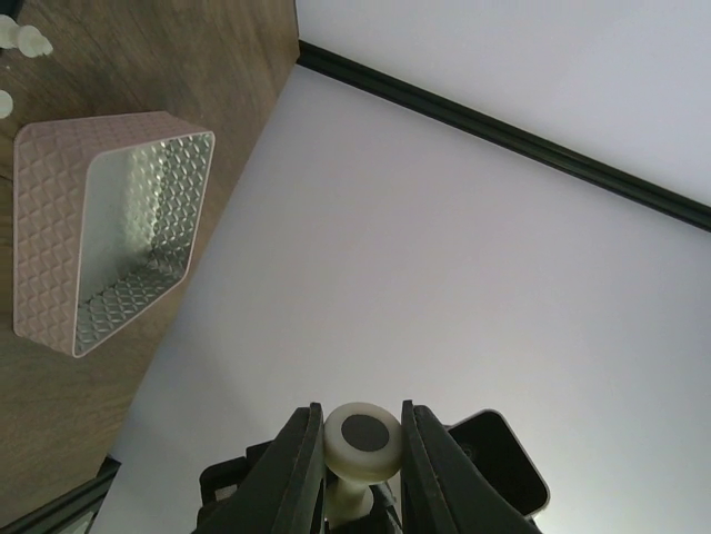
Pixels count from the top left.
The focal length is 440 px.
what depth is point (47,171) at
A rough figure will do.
11 inches
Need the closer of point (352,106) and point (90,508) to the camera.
Point (90,508)
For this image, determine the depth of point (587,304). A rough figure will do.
29 inches
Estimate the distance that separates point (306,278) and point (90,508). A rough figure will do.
18 inches
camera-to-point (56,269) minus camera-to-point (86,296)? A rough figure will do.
-4 inches
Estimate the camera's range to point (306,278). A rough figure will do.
28 inches
